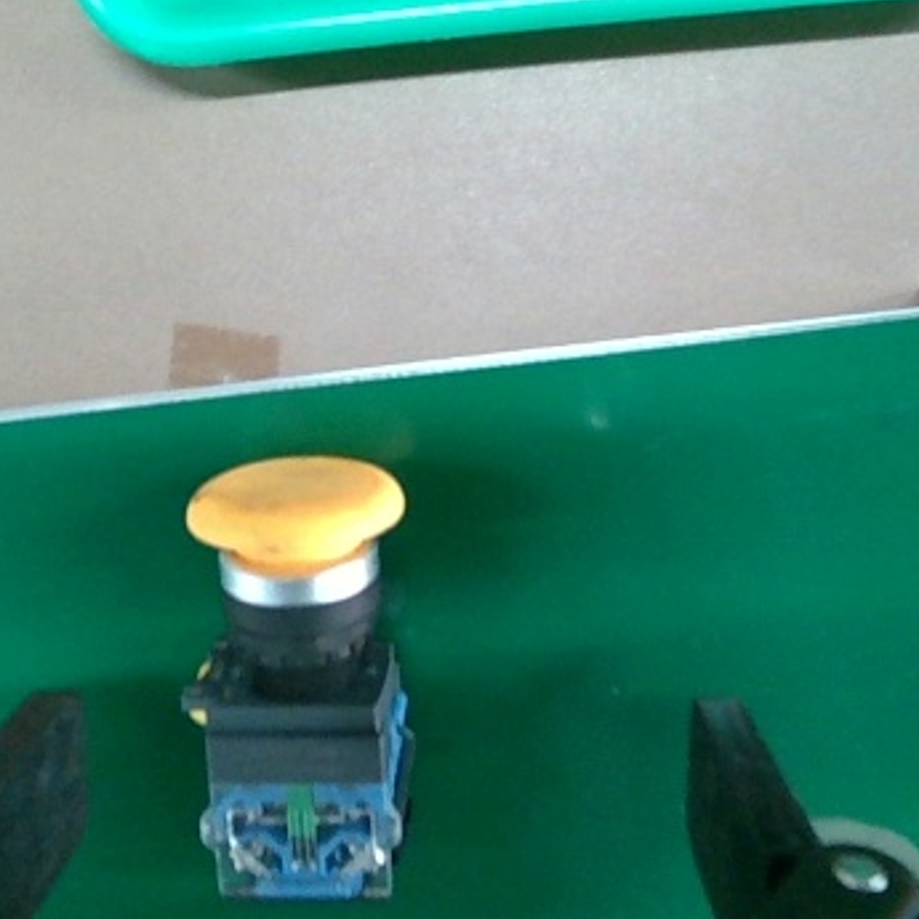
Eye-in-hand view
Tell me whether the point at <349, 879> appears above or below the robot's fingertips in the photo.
below

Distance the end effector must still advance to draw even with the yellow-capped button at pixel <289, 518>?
2.0cm

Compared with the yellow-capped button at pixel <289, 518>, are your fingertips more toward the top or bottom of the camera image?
bottom

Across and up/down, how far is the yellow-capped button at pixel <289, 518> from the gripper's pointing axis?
2.0cm to the left, then 2.8cm up

